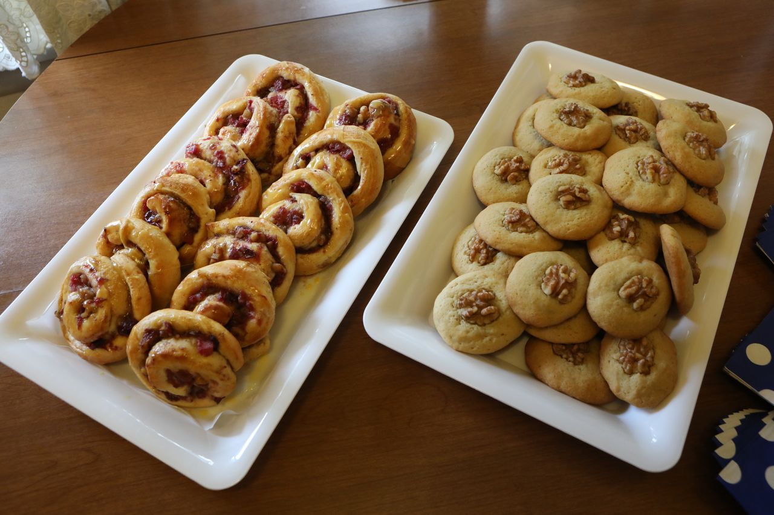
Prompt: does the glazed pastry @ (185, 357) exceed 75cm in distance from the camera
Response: No.

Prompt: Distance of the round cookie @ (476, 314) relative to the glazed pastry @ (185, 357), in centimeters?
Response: 20.3cm.

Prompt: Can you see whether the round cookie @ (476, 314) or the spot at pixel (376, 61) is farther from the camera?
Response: The spot at pixel (376, 61).

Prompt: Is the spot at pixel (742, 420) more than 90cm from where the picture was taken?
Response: No.

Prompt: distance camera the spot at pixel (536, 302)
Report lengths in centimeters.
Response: 50.6cm.

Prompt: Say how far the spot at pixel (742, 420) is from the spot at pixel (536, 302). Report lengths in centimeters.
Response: 16.6cm.

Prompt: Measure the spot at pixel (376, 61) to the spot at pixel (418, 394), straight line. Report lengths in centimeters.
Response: 38.7cm.

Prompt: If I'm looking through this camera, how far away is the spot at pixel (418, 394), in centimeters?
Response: 53.9cm.

